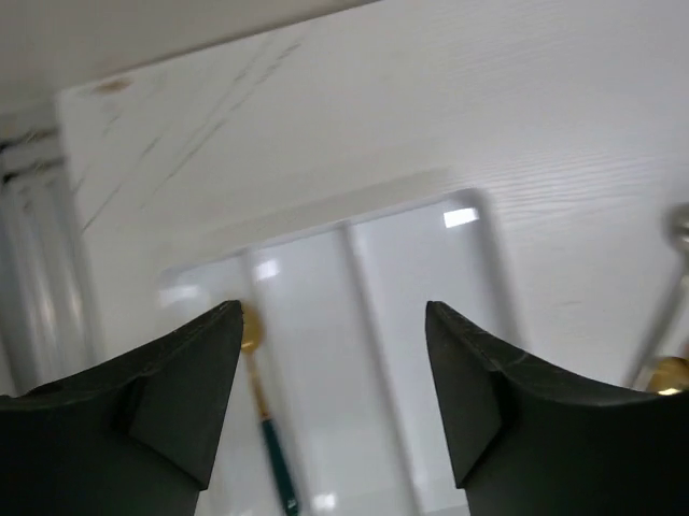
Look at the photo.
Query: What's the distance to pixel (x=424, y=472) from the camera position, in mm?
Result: It's 337 millimetres away.
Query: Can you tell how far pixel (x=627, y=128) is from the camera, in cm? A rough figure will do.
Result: The camera is 32 centimetres from pixel (x=627, y=128).
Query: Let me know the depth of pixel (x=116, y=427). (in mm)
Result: About 70 millimetres from the camera.
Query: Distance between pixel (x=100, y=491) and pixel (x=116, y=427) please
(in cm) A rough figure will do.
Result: 1 centimetre
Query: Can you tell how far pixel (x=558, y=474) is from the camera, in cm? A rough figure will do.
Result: It's 6 centimetres away.
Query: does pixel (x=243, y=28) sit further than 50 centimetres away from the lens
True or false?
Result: False
